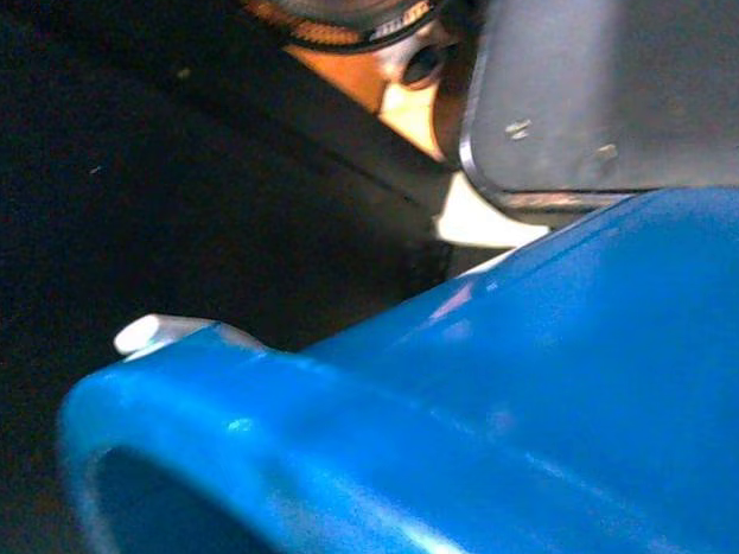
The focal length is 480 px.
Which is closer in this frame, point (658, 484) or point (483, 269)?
point (658, 484)

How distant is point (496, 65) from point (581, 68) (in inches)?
2.49

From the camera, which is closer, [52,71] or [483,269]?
[483,269]

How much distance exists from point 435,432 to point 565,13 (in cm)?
33.6

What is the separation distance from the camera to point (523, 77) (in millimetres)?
313

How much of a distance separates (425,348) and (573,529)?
1.12 inches

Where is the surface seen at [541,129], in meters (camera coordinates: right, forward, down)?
(0.106, 0.295, -0.091)

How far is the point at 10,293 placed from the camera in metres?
0.367

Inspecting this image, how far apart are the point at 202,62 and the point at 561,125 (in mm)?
365

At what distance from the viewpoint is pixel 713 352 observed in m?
0.064

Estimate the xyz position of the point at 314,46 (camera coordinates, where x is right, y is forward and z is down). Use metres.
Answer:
(-0.062, 0.542, -0.261)

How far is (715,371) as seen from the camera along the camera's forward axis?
0.199 ft

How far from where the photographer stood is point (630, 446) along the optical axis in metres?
0.050

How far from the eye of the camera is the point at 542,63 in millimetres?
306

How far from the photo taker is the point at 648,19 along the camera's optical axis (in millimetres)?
267

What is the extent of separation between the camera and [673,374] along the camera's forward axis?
6.0 centimetres

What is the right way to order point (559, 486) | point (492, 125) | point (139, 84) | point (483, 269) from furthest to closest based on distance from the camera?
point (139, 84), point (492, 125), point (483, 269), point (559, 486)

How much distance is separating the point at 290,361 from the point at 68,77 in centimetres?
44.5

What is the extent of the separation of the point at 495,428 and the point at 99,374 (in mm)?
55

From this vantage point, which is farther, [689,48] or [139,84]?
[139,84]

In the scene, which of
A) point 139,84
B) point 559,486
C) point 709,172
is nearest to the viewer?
point 559,486

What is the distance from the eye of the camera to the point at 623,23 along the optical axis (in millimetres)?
276

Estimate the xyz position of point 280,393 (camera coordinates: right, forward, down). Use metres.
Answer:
(-0.010, 0.054, 0.013)
